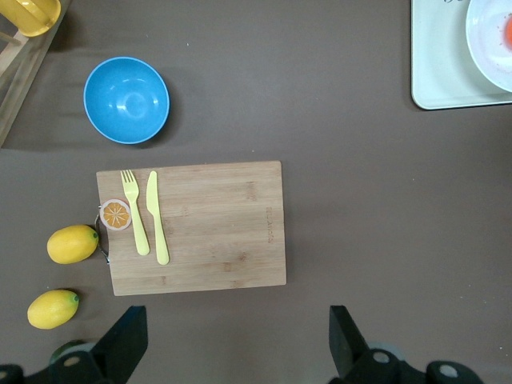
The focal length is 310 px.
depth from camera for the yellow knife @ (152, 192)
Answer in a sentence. Seen from the camera, the yellow knife @ (152, 192) lies at a depth of 21.9 in.
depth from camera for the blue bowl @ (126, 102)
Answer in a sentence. Seen from the camera, the blue bowl @ (126, 102) lies at a depth of 21.0 in.
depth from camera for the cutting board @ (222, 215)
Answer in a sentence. Seen from the camera, the cutting board @ (222, 215) lies at a depth of 22.5 in.
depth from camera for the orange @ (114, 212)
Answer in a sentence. Seen from the camera, the orange @ (114, 212) lies at a depth of 22.0 in.
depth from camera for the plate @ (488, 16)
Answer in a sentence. Seen from the camera, the plate @ (488, 16) lies at a depth of 21.3 in.
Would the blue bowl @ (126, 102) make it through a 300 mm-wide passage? Yes
